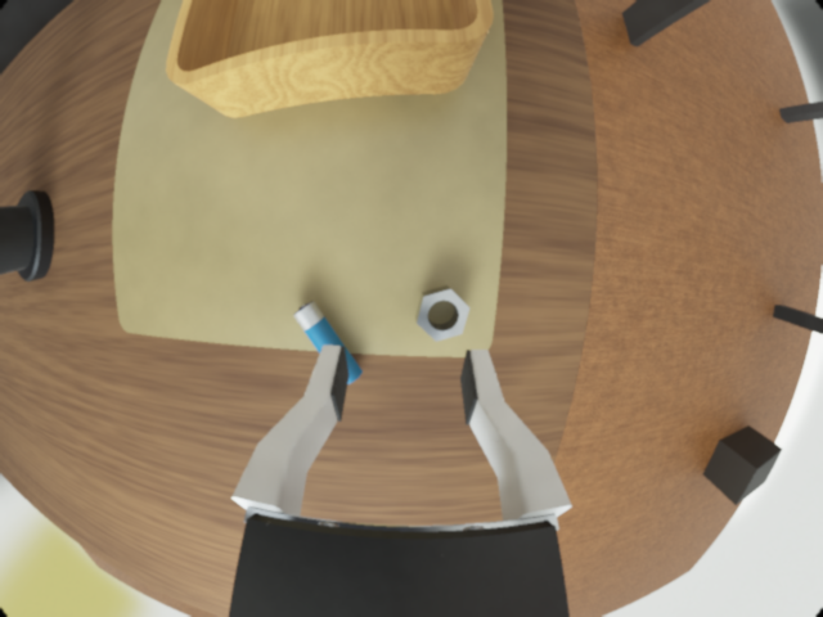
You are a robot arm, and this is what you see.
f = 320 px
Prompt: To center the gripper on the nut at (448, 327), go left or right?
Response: right

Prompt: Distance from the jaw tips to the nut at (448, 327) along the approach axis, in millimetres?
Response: approx. 41 mm

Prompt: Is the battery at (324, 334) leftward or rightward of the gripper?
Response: left

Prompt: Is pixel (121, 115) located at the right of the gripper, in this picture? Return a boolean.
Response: false

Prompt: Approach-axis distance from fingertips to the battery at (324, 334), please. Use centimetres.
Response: approx. 3.4 cm

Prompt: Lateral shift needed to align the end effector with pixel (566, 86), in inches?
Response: 4.0 in to the right

